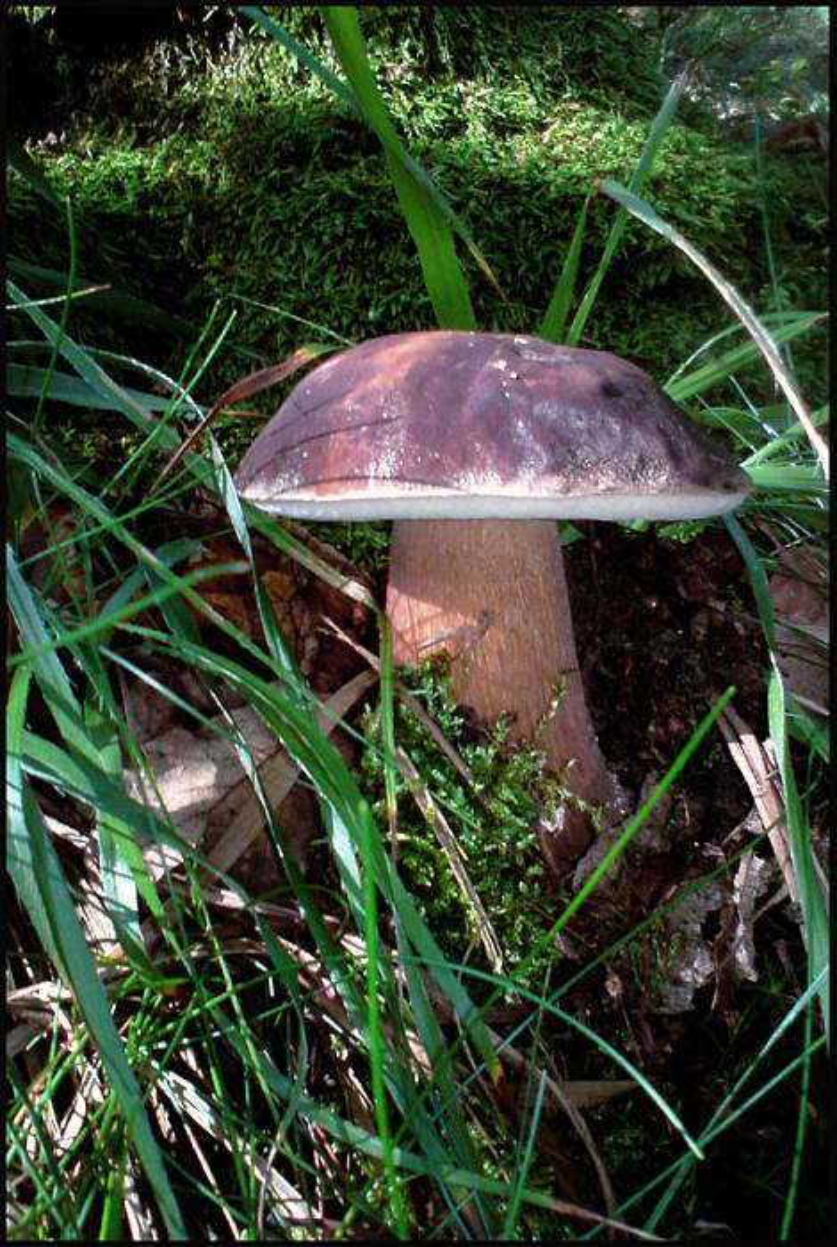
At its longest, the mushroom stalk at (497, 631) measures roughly 8.0 cm.
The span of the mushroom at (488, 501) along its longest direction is 10.5 cm.
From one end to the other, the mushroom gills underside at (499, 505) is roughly 10.1 cm.
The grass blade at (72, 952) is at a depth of 20.0 cm.
